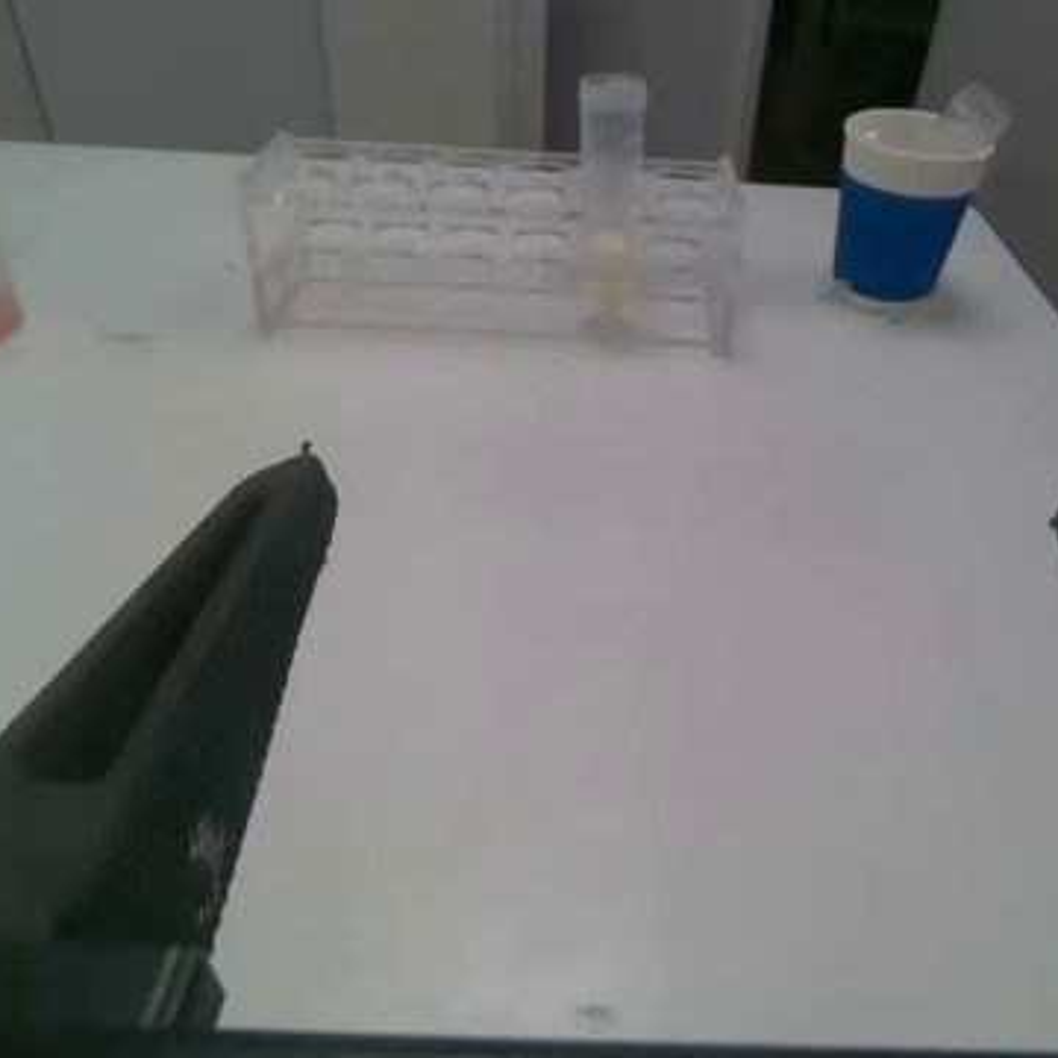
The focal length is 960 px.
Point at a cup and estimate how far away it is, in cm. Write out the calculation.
Position in the image: (921, 151)
Edge pixels: (907, 300), (921, 113)
Span in the image = sqrt((921 - 907)**2 + (300 - 113)**2) = 188 px
Physical span ~ 10.0 cm
Distance from the camera = focal length * physical span / span in the image = 960 * 10.0 / 188 = 51.1 cm
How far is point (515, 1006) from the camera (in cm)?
23.8
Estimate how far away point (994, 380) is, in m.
0.48
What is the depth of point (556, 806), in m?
0.28
